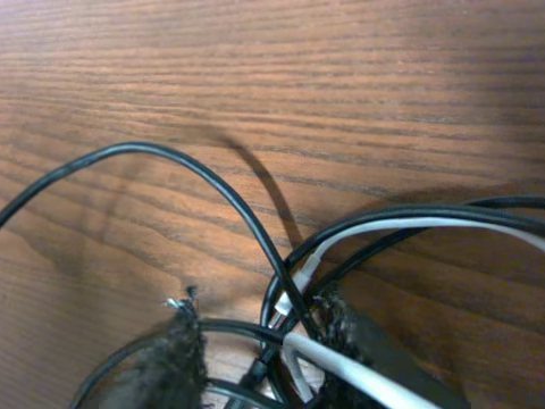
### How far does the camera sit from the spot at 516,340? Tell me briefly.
Approximately 12.1 cm.

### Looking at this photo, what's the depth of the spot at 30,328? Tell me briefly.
Its depth is about 18.2 cm.

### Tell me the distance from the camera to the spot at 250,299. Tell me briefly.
Close to 15.1 cm.

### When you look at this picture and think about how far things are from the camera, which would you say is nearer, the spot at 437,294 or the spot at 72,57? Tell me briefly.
That would be the spot at 437,294.

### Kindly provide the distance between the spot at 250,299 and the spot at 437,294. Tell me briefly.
Approximately 7.0 cm.

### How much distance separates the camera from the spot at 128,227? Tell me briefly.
Close to 18.0 cm.

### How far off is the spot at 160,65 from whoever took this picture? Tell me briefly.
20.3 cm, roughly.

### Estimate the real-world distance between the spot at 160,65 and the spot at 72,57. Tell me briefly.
Around 7.6 cm.

